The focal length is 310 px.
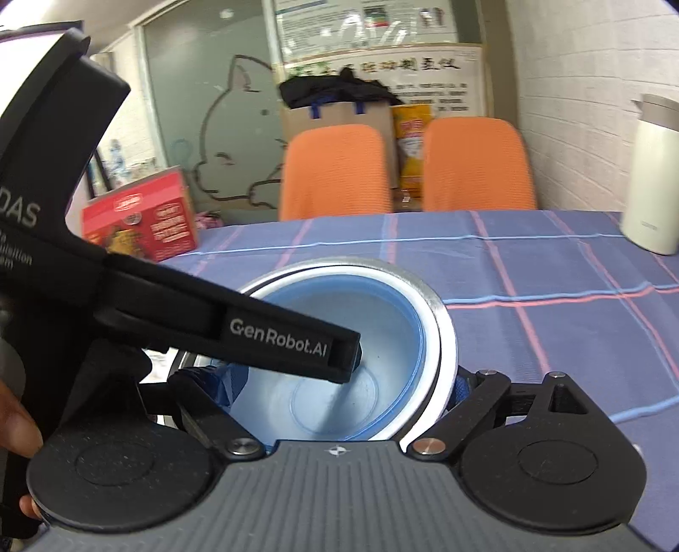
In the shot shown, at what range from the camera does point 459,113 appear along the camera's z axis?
122.7 cm

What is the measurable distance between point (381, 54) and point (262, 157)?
80.1cm

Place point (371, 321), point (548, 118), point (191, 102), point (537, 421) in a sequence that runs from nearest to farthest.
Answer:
point (537, 421) < point (371, 321) < point (548, 118) < point (191, 102)

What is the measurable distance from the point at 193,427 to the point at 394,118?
1.38 metres

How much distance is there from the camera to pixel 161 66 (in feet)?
4.32

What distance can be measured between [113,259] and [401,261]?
1.263 ft

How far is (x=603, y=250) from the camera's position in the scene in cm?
36.4

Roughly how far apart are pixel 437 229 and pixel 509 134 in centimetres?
66.4

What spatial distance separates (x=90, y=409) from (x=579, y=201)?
3.600ft

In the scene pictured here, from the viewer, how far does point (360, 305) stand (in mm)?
157

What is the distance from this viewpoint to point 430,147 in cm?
91.4

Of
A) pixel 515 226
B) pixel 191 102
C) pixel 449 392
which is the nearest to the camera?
pixel 449 392

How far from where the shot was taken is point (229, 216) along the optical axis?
1.76m

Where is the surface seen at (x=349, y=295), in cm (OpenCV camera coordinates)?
(0.5, 0.9, 16.0)

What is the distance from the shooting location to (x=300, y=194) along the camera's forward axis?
103.1 centimetres

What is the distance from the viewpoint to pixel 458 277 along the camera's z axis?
1.214ft

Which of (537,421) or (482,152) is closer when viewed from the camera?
(537,421)

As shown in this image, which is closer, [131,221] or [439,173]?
[131,221]

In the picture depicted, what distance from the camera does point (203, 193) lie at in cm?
171.2

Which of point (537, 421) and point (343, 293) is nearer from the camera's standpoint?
point (537, 421)

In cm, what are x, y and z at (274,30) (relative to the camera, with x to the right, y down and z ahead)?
(-30.7, -116.0, 114.2)

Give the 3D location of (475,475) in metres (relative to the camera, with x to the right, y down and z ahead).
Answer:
(0.024, 0.036, 0.045)

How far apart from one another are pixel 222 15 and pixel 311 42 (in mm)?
549
